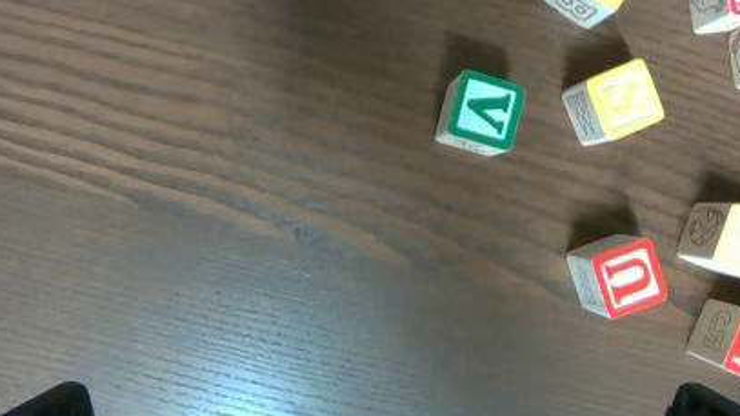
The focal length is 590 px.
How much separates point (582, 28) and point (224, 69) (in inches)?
7.07

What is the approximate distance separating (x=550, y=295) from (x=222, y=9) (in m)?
0.214

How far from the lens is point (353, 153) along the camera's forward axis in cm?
29.0

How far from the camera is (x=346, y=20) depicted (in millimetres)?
289

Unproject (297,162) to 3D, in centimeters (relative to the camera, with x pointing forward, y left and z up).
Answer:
(28.8, 3.5, 2.2)

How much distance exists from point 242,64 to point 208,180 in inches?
2.31

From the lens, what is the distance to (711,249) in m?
0.276

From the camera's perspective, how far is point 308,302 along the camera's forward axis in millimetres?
289

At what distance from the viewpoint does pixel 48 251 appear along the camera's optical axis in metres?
0.281

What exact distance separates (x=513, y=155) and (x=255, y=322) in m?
0.152

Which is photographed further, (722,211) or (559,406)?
(559,406)

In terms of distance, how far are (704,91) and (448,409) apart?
20.9 cm

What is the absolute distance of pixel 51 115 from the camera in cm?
28.0

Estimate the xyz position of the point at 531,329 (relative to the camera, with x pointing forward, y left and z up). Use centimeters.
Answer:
(29.6, -8.1, -6.1)

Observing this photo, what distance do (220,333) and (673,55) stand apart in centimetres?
26.8

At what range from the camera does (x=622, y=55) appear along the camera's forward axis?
0.979 feet

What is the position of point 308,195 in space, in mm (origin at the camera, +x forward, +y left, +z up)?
(288, 30, 6)

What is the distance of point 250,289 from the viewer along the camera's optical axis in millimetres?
287

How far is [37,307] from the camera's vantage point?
0.281 meters
